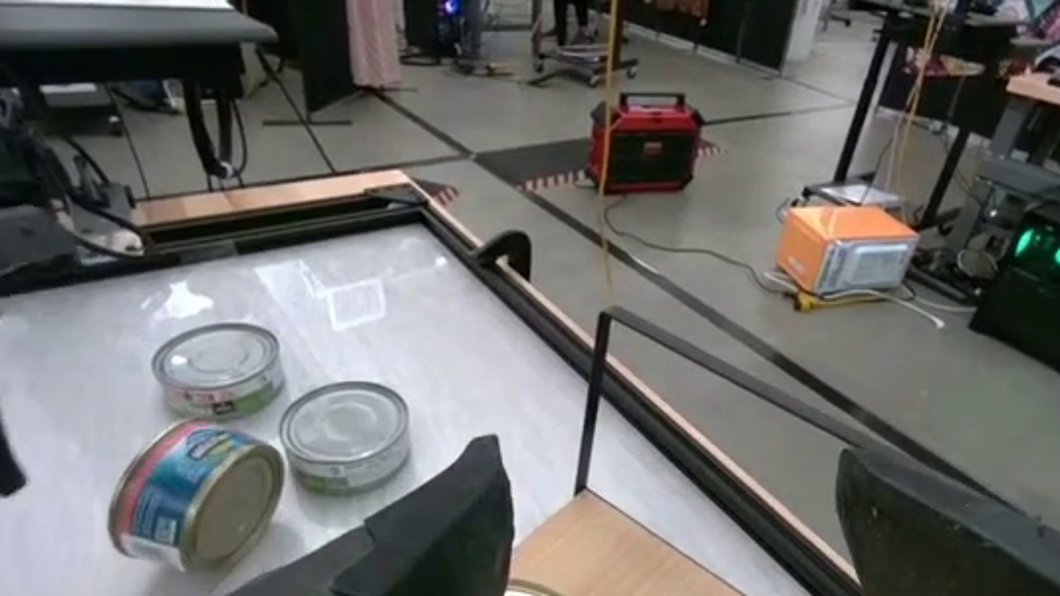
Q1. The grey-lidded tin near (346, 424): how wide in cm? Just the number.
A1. 8.1

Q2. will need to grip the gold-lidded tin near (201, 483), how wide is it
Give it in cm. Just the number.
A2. 8.1

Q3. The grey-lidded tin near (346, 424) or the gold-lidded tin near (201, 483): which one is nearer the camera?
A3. gold-lidded tin

